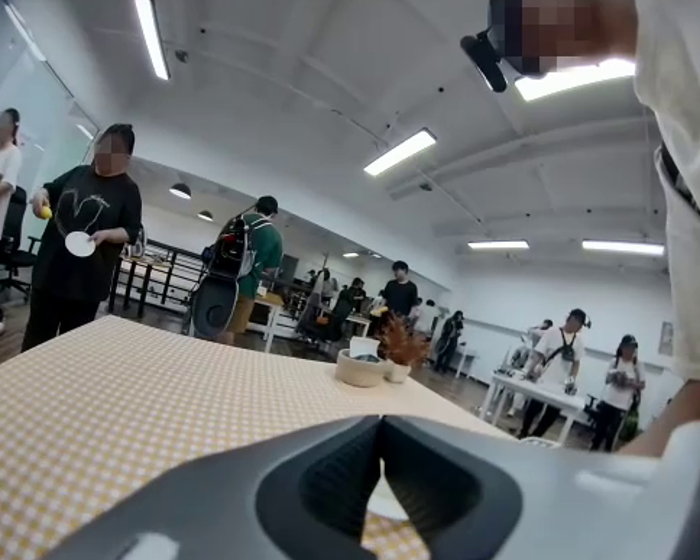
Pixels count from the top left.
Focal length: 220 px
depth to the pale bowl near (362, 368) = 68 centimeters
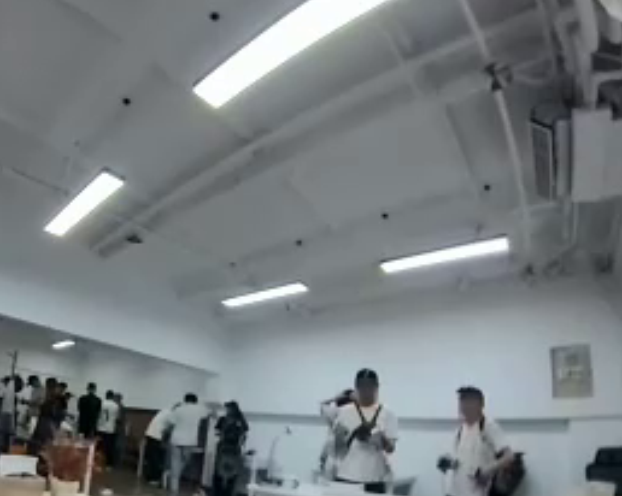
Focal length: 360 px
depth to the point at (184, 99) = 294 centimeters
